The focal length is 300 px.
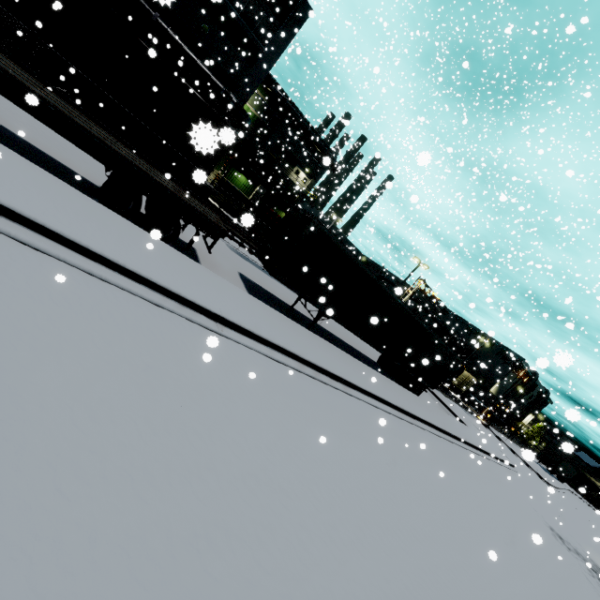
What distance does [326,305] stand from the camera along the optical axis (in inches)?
538

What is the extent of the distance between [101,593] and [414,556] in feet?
16.3

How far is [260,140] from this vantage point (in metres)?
38.0

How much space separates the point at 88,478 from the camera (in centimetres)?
261

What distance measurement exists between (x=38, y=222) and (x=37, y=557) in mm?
4754

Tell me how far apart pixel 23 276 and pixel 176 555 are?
3919mm

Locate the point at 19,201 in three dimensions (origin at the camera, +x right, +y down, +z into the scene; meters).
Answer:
(-4.62, -1.63, 4.94)

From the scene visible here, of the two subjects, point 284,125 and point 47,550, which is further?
point 284,125

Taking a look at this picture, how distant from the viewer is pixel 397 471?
24.5 feet

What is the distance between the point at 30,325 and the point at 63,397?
1.07 meters

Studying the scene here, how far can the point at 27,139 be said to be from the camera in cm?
901

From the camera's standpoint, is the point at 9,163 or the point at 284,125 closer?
the point at 9,163

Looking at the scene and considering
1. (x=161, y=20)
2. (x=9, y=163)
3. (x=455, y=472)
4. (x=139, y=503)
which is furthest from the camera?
(x=161, y=20)

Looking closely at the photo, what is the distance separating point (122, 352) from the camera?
4121mm

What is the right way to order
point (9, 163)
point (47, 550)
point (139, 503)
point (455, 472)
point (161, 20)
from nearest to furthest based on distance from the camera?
point (47, 550)
point (139, 503)
point (9, 163)
point (455, 472)
point (161, 20)

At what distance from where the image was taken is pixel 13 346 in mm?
3105

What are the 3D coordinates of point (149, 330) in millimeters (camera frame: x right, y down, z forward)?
(-2502, 507, 4988)

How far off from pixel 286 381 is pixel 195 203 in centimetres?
685

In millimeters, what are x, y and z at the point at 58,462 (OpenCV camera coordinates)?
(-2051, 1382, 2549)

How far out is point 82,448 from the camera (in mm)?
2779

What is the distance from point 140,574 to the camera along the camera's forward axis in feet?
7.60

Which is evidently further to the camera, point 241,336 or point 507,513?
point 507,513

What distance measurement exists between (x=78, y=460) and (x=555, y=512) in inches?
1191
